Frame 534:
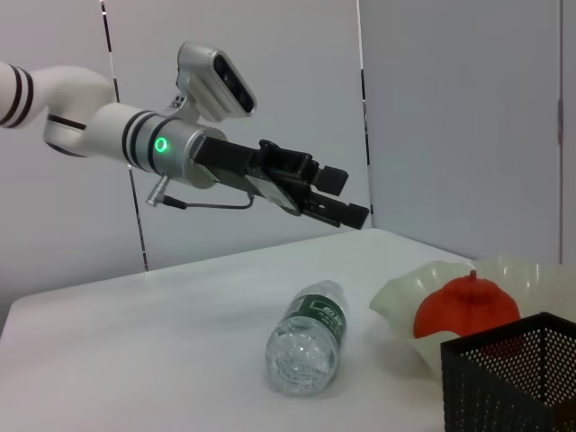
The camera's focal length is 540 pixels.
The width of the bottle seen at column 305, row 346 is 5.9 cm.
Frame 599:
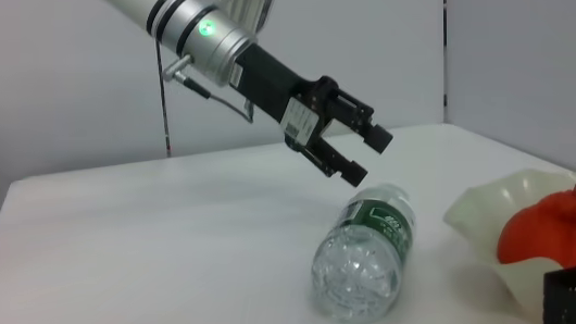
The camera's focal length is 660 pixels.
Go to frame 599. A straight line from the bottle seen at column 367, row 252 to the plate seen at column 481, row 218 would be 10.7 cm long.
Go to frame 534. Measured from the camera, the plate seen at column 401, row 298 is 51.5 cm away.
